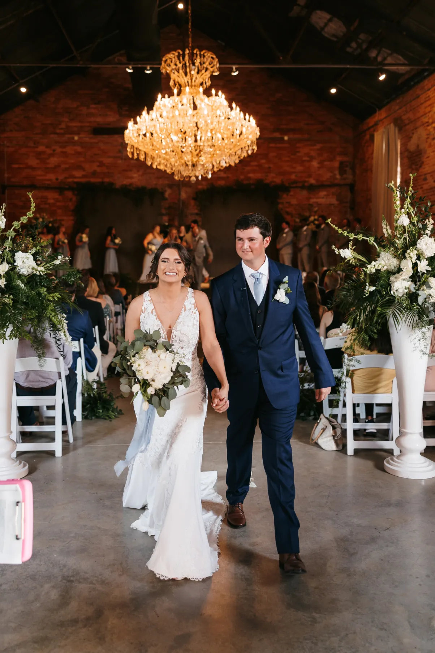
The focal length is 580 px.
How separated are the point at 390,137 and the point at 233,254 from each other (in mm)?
4831

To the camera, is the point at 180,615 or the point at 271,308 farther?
the point at 271,308

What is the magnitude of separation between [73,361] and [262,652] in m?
3.80

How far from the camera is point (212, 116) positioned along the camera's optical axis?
29.9 ft

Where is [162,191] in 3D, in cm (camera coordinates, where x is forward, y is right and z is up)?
(1466, -138, 340)

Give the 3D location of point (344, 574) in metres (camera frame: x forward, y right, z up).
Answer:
(2.76, 0.60, -1.17)

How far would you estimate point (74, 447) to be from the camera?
16.0 ft

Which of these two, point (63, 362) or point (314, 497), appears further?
point (63, 362)

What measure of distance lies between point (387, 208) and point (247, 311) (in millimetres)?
10221

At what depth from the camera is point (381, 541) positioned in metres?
3.11

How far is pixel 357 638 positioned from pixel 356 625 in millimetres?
88

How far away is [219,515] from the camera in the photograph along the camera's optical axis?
342cm

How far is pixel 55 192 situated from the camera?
14.5 meters

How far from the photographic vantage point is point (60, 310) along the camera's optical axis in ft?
13.6

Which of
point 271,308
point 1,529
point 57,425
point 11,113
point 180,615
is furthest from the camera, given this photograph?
point 11,113

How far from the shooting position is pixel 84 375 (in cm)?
594

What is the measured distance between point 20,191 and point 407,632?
555 inches

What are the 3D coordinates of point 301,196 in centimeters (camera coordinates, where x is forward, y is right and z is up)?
(1469, 213, 328)

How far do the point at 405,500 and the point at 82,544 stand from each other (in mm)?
1985

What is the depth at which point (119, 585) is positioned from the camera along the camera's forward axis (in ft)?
8.79

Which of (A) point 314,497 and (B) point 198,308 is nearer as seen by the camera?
(B) point 198,308

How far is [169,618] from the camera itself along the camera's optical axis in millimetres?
2393

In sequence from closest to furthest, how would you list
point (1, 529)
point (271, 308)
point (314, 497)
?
1. point (1, 529)
2. point (271, 308)
3. point (314, 497)
